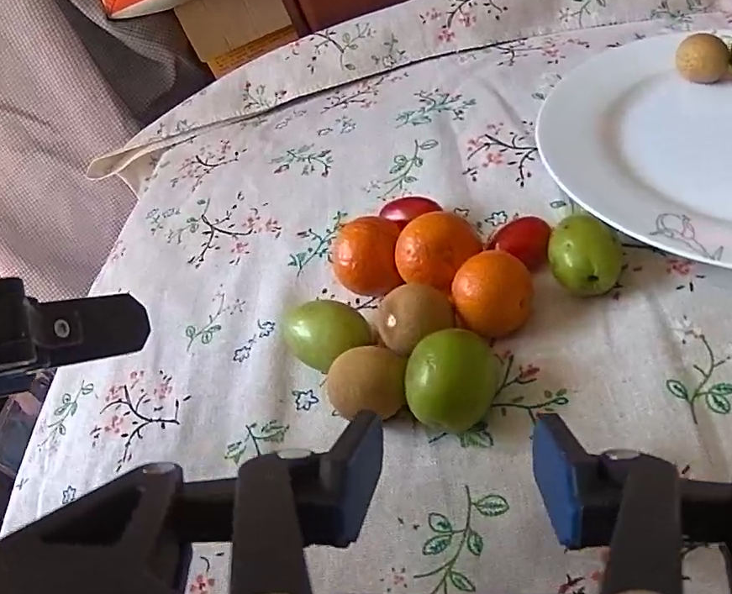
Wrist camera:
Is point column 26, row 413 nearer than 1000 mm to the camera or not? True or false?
True.
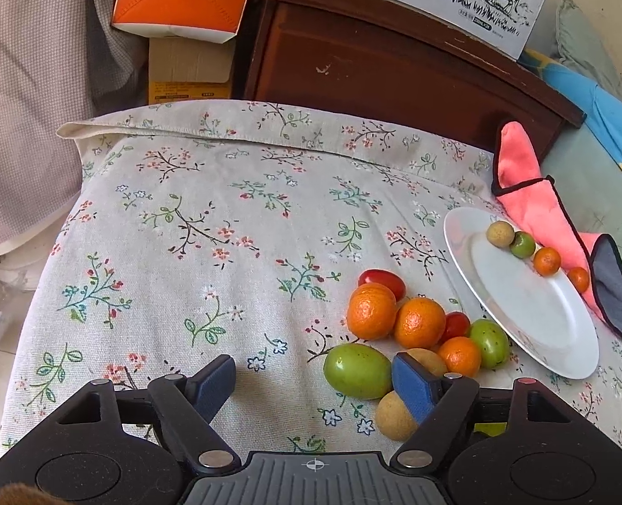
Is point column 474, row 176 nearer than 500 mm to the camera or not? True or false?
True.
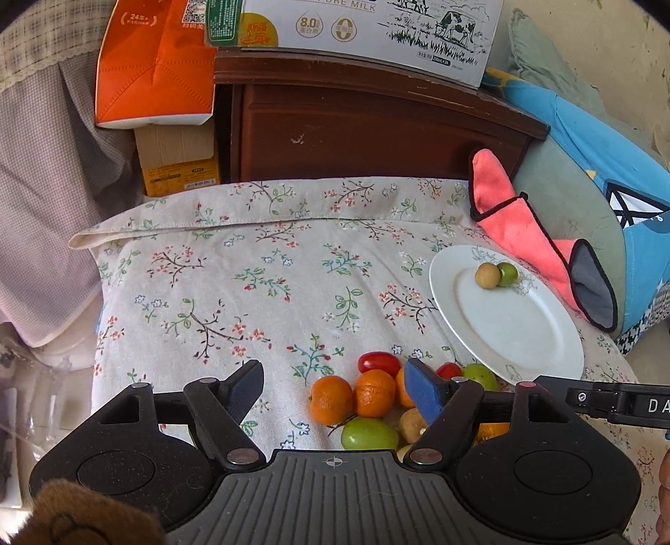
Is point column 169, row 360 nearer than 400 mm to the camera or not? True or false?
True.
